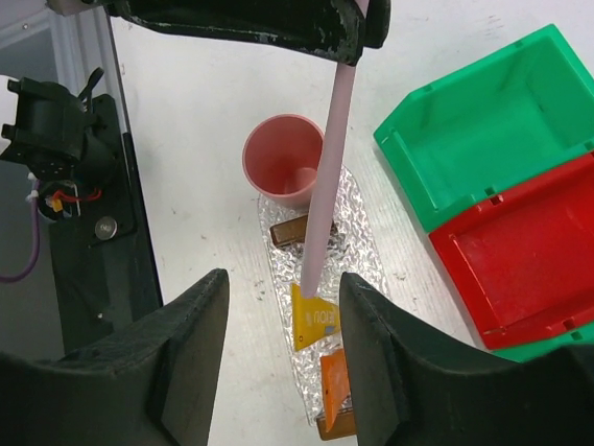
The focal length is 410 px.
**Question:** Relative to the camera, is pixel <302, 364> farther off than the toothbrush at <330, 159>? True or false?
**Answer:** true

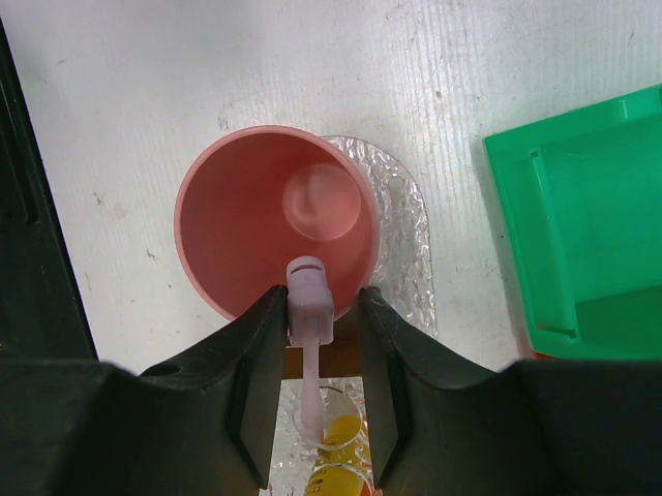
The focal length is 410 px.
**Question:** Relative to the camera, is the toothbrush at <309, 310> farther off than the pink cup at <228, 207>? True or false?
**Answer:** false

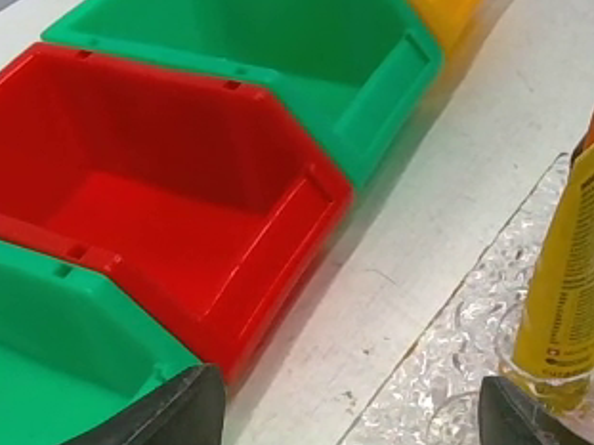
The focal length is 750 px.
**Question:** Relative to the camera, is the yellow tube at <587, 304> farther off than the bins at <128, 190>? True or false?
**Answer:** false

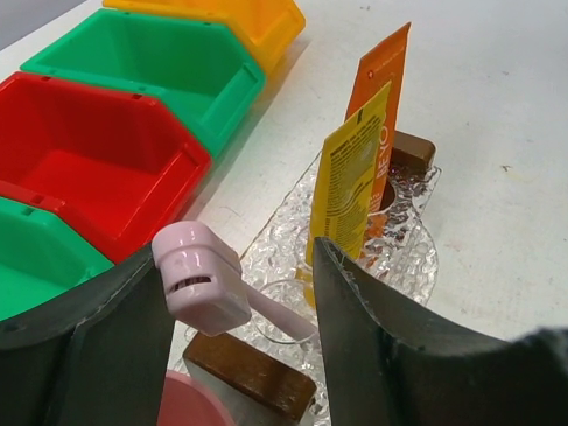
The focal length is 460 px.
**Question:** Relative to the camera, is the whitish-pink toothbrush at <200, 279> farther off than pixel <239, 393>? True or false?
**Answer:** false

